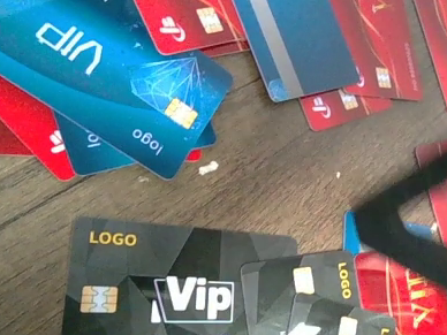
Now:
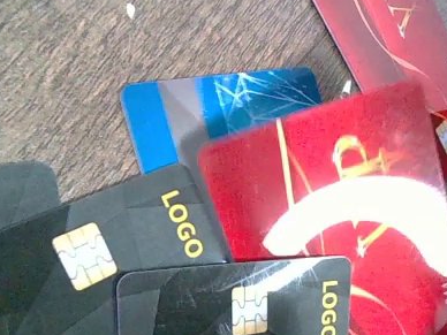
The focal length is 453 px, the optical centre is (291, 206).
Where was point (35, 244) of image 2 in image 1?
[284, 271]
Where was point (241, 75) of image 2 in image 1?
hidden
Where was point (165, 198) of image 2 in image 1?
[337, 265]
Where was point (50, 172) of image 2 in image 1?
[295, 241]
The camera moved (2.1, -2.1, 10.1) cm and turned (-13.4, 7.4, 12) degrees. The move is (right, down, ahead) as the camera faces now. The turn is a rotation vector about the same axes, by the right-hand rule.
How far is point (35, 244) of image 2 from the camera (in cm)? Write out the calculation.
Same point in image 1: (284, 271)
Lens distortion: small
With the camera's turn undone = (284, 271) rotated by (13.4, -7.4, -12) degrees = (228, 171)
Parallax in x = 228 − 35 = 193 px
Pixels from centre = 228 − 291 = -63 px
Depth = (focal length × move right − pixels from centre × move ahead) ÷ parallax = (453 × 2.1 − (-63) × 10.1) ÷ 193 = (951.3 − (-636.3)) ÷ 193 = 1587.6 ÷ 193 = 8.2 cm
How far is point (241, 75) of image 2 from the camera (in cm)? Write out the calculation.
Same point in image 1: hidden, so can't triangulate
Depth by eye ≈ 11.1 cm
